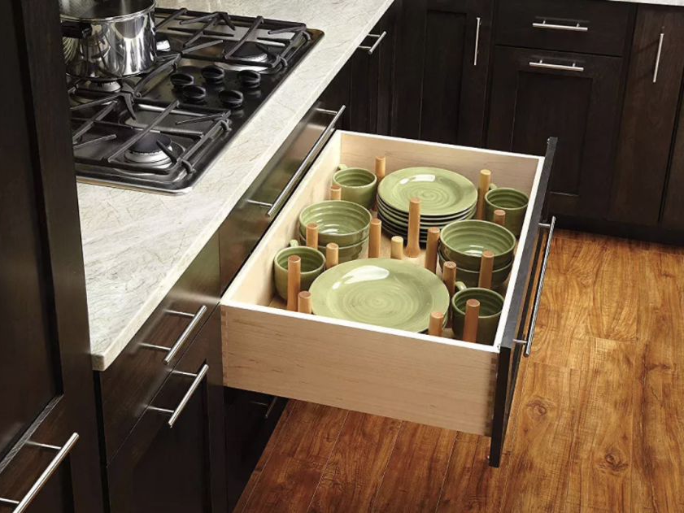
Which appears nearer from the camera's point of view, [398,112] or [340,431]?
[340,431]

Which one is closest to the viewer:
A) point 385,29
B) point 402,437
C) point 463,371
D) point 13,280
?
point 13,280

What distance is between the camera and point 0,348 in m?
0.96

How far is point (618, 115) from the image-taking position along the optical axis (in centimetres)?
307

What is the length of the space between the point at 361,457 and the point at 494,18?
4.85ft

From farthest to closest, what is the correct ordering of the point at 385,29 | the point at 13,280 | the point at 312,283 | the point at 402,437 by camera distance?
the point at 385,29, the point at 402,437, the point at 312,283, the point at 13,280

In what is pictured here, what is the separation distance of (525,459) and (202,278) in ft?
3.64

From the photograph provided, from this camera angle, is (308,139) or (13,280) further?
(308,139)

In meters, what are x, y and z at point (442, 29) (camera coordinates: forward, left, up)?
(3.11, -0.32, 0.73)

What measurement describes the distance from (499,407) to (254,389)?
45cm

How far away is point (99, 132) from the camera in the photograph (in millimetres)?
1817

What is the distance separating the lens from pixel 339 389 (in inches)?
64.1

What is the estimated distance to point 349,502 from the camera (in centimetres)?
222

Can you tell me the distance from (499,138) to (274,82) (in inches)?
51.8

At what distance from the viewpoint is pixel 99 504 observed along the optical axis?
133 cm

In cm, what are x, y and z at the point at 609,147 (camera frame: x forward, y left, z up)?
(312, -87, 35)

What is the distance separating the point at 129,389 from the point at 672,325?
76.1 inches

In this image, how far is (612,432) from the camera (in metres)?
2.42

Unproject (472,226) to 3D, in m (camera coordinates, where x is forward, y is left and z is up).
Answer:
(2.00, -0.27, 0.06)

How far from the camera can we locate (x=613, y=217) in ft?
10.6

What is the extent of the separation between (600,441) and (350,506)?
2.16 feet

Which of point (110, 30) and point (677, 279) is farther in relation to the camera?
point (677, 279)

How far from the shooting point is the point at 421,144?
88.2 inches
